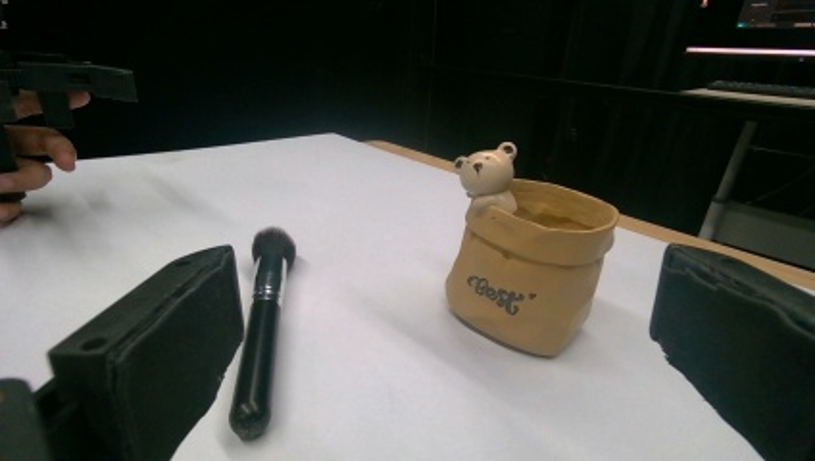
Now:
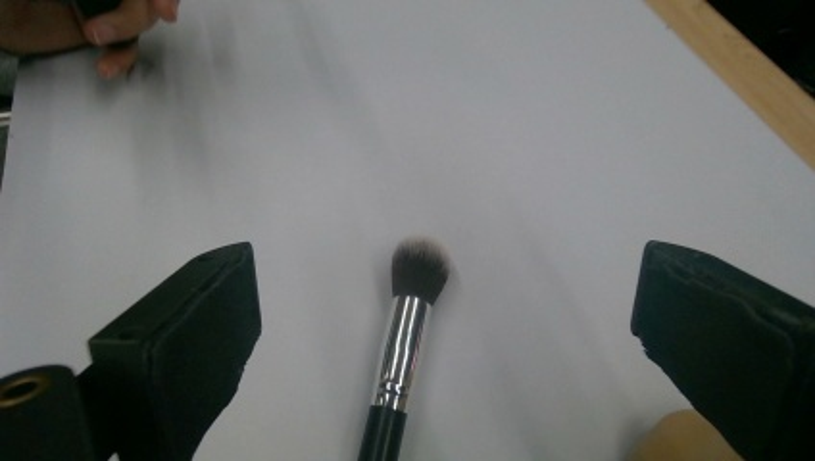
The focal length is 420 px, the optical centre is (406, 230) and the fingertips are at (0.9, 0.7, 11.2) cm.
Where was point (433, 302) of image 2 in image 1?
[288, 262]
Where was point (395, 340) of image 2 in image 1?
[263, 269]
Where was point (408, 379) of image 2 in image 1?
[278, 286]
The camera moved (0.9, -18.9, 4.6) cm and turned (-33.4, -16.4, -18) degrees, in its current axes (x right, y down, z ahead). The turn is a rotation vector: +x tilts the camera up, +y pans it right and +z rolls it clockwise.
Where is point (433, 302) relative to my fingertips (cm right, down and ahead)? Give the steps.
Match in image 1: (288, 262)
Lens distortion: small
With the camera's turn undone = (288, 262) rotated by (33.4, 16.4, 18) degrees = (442, -22)
Disparity in y = -22 − 302 = -324 px
Pixels from centre = -22 − 230 = -252 px
Depth = (focal length × move down − pixels from centre × move ahead) ÷ disparity = (420 × (-18.9) − (-252) × 4.6) ÷ (-324) = (-7938 − (-1159.2)) ÷ (-324) = -6778.8 ÷ (-324) = 20.9 cm
Right of the camera = (x − centre x) × depth ÷ focal length = (433 − 406) × 20.9 ÷ 420 = 1.3 cm
Down from the camera = (y − centre y) × depth ÷ focal length = (302 − 230) × 20.9 ÷ 420 = 3.6 cm
Offset = (right, down, depth) − fingertips = (1.3, 3.6, 20.9) − (0.9, 0.7, 11.2) = (0.4, 2.9, 9.7) cm
Would the fingertips close on that exact spot? no
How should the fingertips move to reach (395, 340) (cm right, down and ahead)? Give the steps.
Match in image 1: (263, 269)
Lens distortion: small
With the camera's turn undone = (263, 269) rotated by (33.4, 16.4, 18) degrees = (415, -20)
Disparity in y = -20 − 340 = -360 px
Pixels from centre = -20 − 230 = -250 px
Depth = (focal length × move down − pixels from centre × move ahead) ÷ disparity = (420 × (-18.9) − (-250) × 4.6) ÷ (-360) = (-7938 − (-1150)) ÷ (-360) = -6788 ÷ (-360) = 18.9 cm
Right of the camera = (x − centre x) × depth ÷ focal length = (395 − 406) × 18.9 ÷ 420 = -0.5 cm
Down from the camera = (y − centre y) × depth ÷ focal length = (340 − 230) × 18.9 ÷ 420 = 5.0 cm
Offset = (right, down, depth) − fingertips = (-0.5, 5.0, 18.9) − (0.9, 0.7, 11.2) = (-1.4, 4.3, 7.7) cm
Would the fingertips close on that exact spot? no
